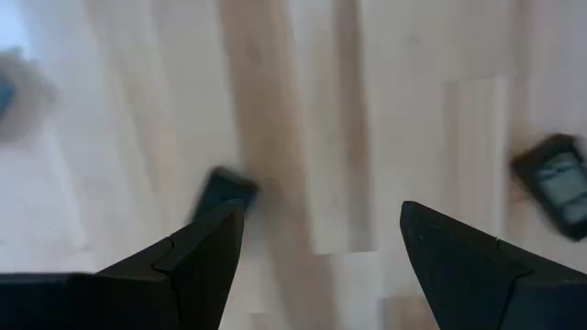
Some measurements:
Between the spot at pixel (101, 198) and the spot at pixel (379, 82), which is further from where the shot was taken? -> My answer is the spot at pixel (101, 198).
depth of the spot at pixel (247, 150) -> 21 cm, roughly.
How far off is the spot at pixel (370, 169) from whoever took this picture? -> I'd estimate 20 cm.
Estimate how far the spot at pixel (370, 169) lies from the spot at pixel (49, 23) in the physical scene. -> Close to 23 cm.
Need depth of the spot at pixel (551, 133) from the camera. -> 19 cm or so.
